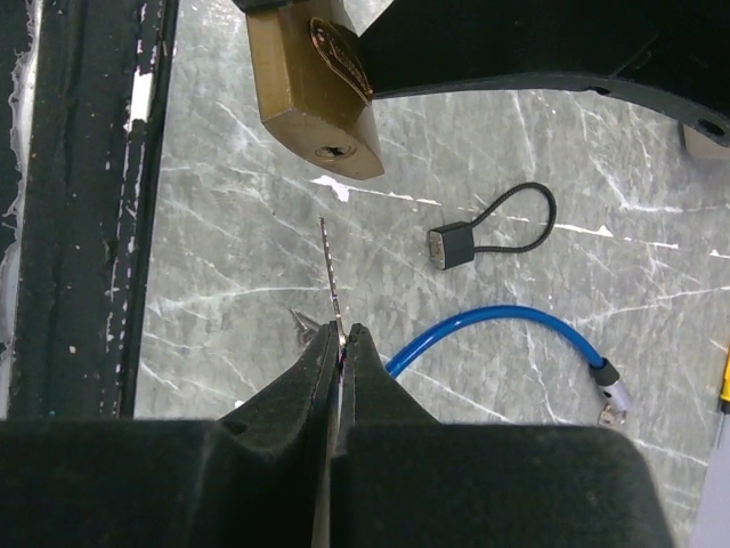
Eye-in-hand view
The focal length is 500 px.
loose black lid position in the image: not in this picture
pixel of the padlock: (310, 80)
